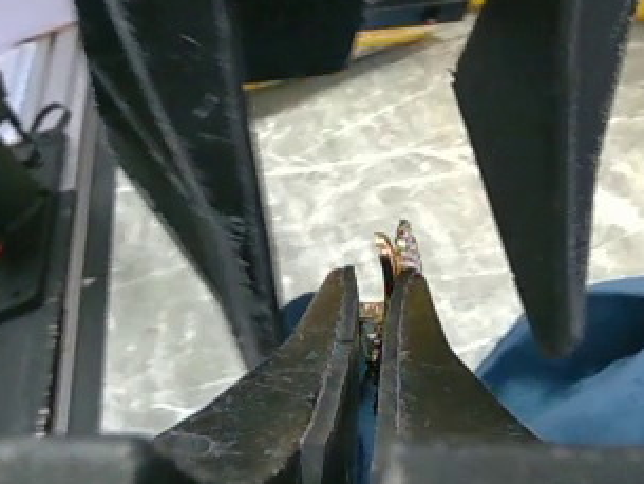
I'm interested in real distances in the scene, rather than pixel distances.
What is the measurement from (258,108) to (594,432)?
1.345 ft

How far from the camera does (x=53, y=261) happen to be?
0.586 m

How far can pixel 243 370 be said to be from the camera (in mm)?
461

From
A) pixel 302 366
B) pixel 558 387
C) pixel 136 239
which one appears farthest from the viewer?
pixel 136 239

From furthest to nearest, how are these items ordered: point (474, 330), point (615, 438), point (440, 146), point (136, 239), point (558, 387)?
point (136, 239)
point (440, 146)
point (474, 330)
point (558, 387)
point (615, 438)

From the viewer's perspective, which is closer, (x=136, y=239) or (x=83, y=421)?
(x=83, y=421)

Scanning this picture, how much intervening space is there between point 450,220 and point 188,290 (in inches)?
6.51

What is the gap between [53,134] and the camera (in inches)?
27.25

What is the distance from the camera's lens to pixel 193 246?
0.173 meters

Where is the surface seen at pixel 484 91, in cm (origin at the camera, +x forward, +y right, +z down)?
(18.6, 3.7, -3.4)

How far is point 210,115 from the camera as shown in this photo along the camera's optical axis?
137mm

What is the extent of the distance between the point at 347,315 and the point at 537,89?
0.234 feet

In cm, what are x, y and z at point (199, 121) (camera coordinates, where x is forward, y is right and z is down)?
(13.8, -2.0, -2.0)

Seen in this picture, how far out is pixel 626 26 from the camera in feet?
0.491

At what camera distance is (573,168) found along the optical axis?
6.18 inches

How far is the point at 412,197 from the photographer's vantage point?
50.5 centimetres

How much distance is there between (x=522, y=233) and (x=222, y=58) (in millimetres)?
78

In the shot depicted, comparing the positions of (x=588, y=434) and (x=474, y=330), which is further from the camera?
(x=474, y=330)

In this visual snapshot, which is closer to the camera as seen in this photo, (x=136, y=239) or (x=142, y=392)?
(x=142, y=392)

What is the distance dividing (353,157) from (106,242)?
0.180 m

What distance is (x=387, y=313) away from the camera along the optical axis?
0.389 feet

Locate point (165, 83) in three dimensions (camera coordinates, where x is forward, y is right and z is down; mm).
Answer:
(134, -25, -25)

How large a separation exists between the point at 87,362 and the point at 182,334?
0.205ft
